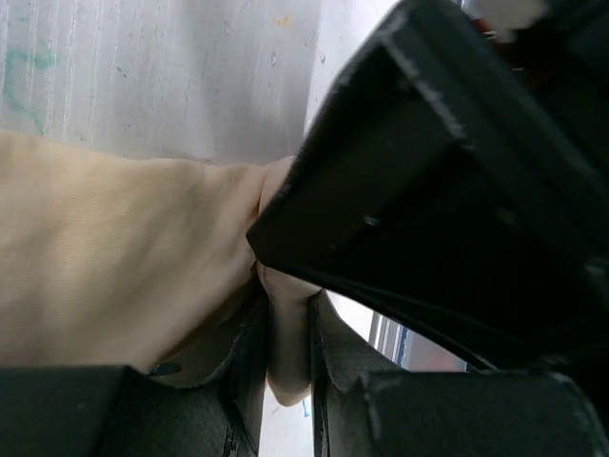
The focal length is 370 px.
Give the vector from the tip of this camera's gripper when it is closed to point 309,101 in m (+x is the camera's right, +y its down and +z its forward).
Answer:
(0.008, -0.082, 0.017)

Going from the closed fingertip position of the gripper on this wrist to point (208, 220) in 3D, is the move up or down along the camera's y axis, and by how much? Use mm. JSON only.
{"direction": "up", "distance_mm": 28}

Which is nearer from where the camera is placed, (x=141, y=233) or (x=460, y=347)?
(x=460, y=347)

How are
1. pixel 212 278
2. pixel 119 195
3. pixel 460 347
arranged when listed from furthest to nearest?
1. pixel 212 278
2. pixel 119 195
3. pixel 460 347

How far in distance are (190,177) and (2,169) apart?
0.048 meters

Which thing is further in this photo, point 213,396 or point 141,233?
point 141,233

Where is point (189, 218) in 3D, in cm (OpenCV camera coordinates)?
(-4.0, -0.4, 12.4)

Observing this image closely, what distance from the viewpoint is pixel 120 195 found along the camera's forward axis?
99 mm

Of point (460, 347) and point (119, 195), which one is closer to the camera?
point (460, 347)

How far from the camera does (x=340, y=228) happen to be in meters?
0.090

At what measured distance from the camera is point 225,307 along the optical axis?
14.2 centimetres

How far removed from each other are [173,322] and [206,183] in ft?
0.154

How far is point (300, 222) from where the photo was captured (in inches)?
3.79

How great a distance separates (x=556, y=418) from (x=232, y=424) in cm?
4.9

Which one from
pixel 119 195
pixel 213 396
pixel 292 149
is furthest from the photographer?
pixel 292 149

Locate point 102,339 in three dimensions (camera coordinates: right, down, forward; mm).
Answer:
(-57, 29, 100)

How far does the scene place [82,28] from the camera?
8.5 centimetres

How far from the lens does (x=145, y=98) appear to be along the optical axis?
0.101 meters

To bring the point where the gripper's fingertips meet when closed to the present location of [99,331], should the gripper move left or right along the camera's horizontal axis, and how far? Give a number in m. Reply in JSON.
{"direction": "left", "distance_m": 0.049}

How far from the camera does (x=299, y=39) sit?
15.2 centimetres

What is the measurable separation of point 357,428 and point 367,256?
0.056 meters

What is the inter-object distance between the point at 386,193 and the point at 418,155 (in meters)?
0.011

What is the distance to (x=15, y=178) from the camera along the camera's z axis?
80 mm

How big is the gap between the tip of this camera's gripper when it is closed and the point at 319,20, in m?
0.118

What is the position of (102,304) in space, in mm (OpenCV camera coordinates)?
(-56, 19, 99)

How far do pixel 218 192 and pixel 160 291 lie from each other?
0.041 m

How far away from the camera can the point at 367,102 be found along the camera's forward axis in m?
0.071
